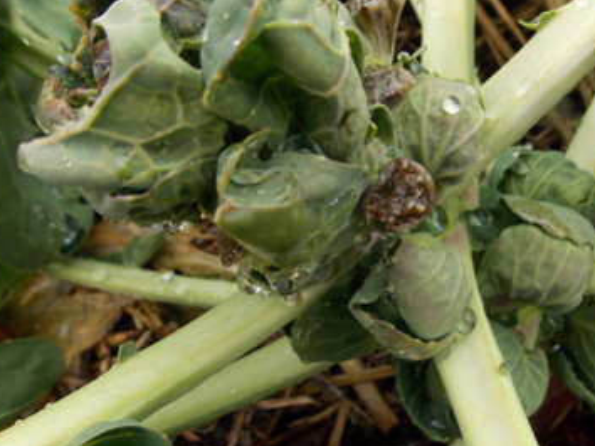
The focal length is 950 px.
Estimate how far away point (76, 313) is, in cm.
38.8
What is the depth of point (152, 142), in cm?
20.1
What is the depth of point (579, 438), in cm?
34.8
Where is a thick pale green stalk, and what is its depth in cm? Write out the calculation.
Pixel: (143, 281)
Edges: (42, 266), (237, 292)
Apparent size = sqrt((237 - 42)^2 + (292 - 266)^2) = 197 px
Actual size: about 7.1 cm
Depth = focal length * actual size / apparent size = 950 * 7.1 / 197 = 34.2 cm
